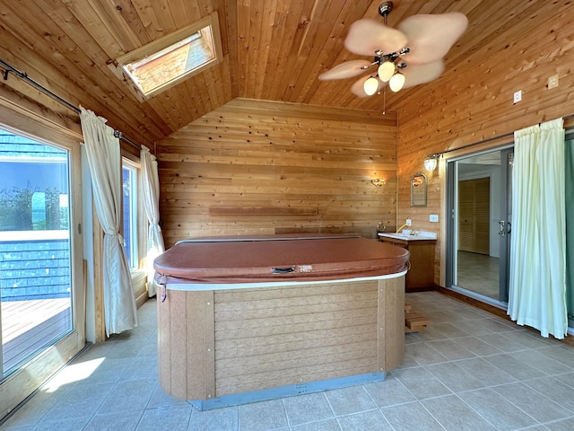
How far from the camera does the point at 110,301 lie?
7.52 feet

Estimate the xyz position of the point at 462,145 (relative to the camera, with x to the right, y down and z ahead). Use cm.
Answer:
(244, -98, 327)

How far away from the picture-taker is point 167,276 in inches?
53.9

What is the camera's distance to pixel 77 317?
2.13m

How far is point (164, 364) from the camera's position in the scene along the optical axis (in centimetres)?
148

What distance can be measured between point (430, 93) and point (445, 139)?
834 mm

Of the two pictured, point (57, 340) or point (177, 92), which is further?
point (177, 92)

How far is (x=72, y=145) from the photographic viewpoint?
2.06 metres

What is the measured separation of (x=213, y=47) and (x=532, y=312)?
4.26 m

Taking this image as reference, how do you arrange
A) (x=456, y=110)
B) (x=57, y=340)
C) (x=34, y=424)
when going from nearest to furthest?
(x=34, y=424) → (x=57, y=340) → (x=456, y=110)

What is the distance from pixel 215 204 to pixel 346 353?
310 cm

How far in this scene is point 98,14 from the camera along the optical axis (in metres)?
1.51

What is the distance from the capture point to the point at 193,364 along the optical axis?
141 cm

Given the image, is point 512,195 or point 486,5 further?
point 512,195

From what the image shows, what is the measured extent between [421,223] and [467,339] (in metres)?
2.13

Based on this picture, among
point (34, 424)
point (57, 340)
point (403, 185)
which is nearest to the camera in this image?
point (34, 424)

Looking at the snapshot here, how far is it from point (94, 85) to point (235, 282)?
216cm

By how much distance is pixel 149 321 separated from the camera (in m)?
2.72

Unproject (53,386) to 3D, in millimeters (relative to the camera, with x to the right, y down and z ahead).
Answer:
(-1683, 1231, 1692)

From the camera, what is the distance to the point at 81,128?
6.86 feet

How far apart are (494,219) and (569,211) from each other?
414 cm

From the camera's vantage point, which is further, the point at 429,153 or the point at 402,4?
the point at 429,153

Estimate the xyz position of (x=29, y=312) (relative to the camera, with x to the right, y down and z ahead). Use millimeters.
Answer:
(-1914, 716, 1744)
